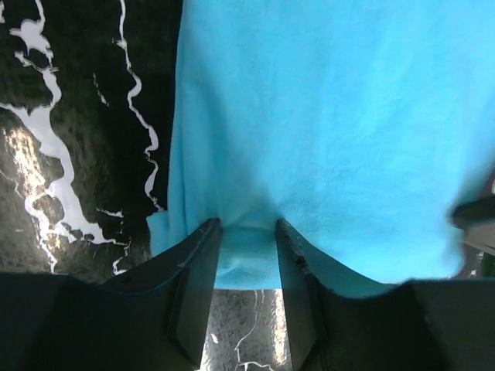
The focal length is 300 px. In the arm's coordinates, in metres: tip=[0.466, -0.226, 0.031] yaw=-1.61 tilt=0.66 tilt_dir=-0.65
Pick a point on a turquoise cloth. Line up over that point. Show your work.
Turquoise cloth: at (337, 117)
Going straight down, the gripper lands at: (243, 225)
Error right in the picture ≈ 0.047 m
Error up in the picture ≈ 0.052 m
Picture right, in the arm's axes = (cos(yaw), sin(yaw)) = (cos(-1.61), sin(-1.61)) = (-0.039, -0.999)
Picture up, in the arm's axes = (-sin(yaw), cos(yaw)) = (0.999, -0.039)
Move = error right * picture right + error up * picture up = 0.047 * (-0.039, -0.999) + 0.052 * (0.999, -0.039) = (0.050, -0.049) m
New position = tip + move = (0.466, -0.226) + (0.050, -0.049) = (0.516, -0.275) m
Distance to move = sqrt(0.050^2 + (-0.049)^2) = 0.070 m
Lined up before the move (within 0.02 m)? 0.070 >= 0.02, so no
